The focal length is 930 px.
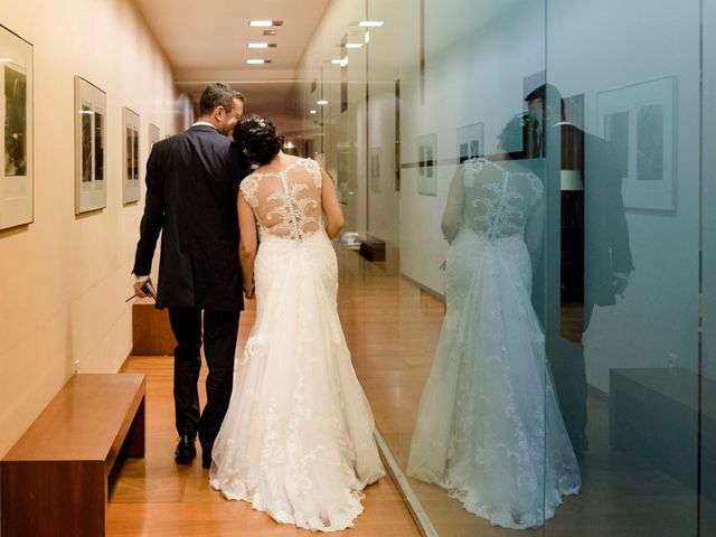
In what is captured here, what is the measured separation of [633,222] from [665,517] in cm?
45

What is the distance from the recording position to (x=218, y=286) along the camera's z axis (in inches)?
171

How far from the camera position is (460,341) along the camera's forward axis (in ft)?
9.71

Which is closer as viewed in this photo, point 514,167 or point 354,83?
point 514,167

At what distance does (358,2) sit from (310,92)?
272 centimetres

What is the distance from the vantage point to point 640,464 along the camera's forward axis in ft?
4.87

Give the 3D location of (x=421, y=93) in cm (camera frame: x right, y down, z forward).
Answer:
(24, -67, 355)

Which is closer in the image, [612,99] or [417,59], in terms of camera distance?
[612,99]

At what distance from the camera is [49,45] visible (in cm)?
436

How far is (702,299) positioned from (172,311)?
349 cm

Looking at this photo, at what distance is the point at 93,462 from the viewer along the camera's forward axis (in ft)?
10.8

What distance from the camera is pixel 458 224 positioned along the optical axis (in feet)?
9.65

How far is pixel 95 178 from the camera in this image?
18.9 ft

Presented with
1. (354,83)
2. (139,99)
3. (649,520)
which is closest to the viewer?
(649,520)

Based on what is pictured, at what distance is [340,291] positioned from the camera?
6594 mm

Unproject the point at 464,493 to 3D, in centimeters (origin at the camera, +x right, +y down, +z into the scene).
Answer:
(33, 69, 287)

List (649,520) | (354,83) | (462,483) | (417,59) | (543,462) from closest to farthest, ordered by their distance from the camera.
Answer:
(649,520) → (543,462) → (462,483) → (417,59) → (354,83)

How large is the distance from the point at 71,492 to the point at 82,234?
2.33m

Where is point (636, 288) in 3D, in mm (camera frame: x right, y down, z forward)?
(441, 31, 1482)

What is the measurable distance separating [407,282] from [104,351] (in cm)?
301

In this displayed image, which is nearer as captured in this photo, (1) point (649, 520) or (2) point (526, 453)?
(1) point (649, 520)

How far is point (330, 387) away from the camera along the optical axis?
412 centimetres

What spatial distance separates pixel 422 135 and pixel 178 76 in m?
7.03
